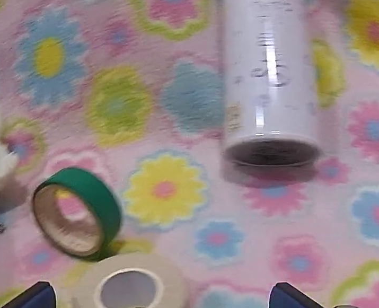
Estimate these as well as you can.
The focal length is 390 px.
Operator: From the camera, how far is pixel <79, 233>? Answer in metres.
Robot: about 0.211 m
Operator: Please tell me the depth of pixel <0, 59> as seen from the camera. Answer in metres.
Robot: about 0.280 m
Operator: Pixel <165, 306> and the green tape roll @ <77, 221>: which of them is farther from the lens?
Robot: the green tape roll @ <77, 221>
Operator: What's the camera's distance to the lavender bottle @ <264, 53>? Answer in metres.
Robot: about 0.238 m
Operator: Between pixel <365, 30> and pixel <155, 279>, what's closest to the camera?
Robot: pixel <155, 279>
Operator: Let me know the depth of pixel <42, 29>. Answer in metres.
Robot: about 0.275 m
